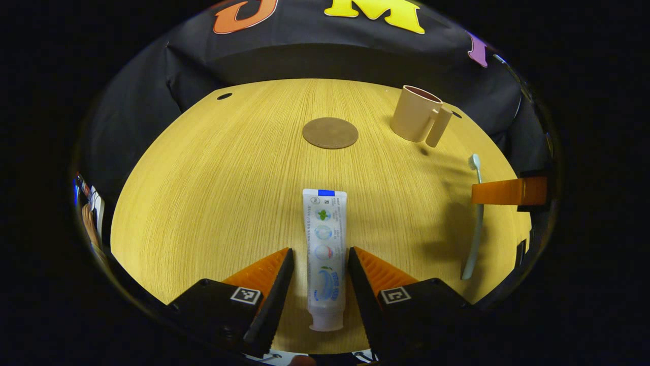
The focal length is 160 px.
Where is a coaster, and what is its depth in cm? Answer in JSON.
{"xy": [330, 133], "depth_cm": 24.3}
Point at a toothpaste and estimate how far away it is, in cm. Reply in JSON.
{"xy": [325, 254], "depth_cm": 12.7}
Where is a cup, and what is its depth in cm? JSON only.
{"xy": [415, 113], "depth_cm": 20.0}
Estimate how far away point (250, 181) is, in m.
0.19
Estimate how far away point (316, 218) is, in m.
0.14
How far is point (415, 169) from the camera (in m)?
0.21
